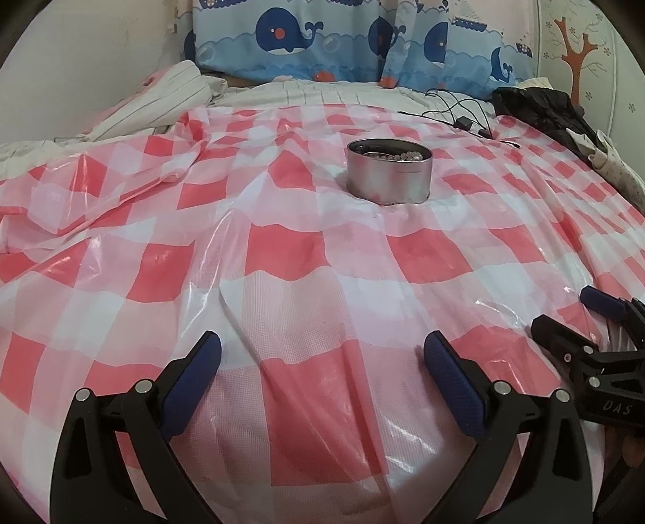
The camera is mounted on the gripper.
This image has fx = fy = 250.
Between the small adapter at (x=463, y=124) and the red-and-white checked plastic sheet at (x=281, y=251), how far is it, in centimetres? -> 76.6 cm
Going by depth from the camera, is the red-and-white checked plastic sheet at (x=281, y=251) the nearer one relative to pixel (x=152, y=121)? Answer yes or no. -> yes
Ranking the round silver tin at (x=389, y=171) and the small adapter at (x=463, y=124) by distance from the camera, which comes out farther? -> the small adapter
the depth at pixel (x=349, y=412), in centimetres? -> 8.8 cm
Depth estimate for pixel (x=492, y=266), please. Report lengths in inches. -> 6.6 in
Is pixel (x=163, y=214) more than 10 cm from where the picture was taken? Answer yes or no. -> yes
